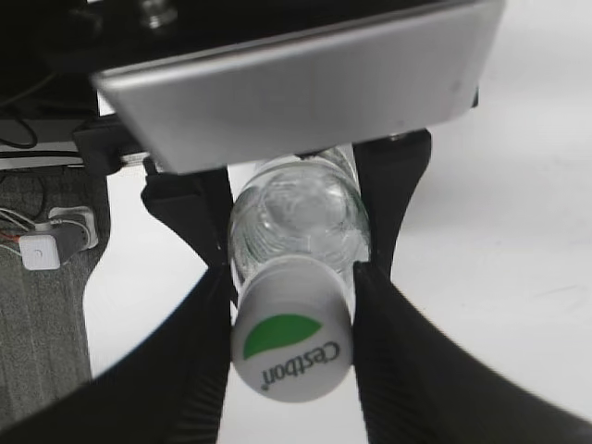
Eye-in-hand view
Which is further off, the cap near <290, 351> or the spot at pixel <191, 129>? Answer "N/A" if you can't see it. cap near <290, 351>
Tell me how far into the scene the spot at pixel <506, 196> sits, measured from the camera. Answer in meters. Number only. 0.279
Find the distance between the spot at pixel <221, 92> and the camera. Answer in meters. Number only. 0.073
